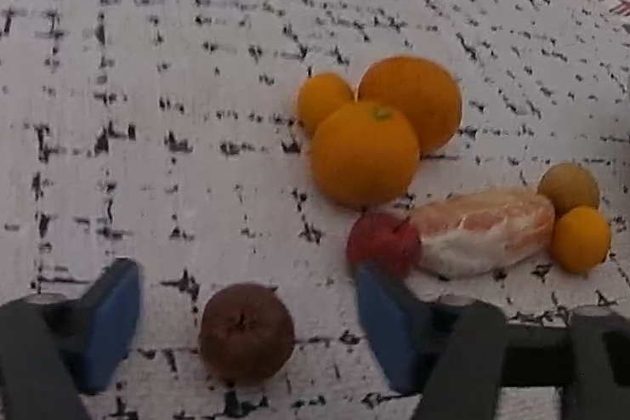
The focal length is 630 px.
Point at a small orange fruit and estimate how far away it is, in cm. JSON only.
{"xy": [365, 150], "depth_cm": 20.7}
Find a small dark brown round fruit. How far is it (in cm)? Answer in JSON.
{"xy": [246, 324], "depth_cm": 14.7}
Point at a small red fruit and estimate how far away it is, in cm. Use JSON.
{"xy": [388, 239], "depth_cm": 18.7}
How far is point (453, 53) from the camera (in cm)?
33.1
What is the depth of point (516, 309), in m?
0.197
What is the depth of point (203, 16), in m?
0.295
